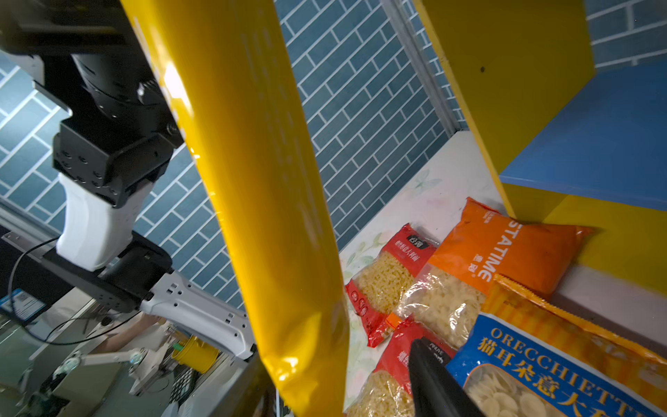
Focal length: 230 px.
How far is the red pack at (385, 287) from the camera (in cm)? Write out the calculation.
Real span ≈ 20.2 cm
Endpoints: (361, 318), (425, 237)
Span in pixels = √((425 − 361)² + (318 − 237)²) = 103 px
Depth = focal length × real span ÷ span in pixels = 230 × 20.2 ÷ 103 = 45.1 cm
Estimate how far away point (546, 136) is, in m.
0.318
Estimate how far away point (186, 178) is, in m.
0.614
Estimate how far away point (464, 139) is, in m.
0.707
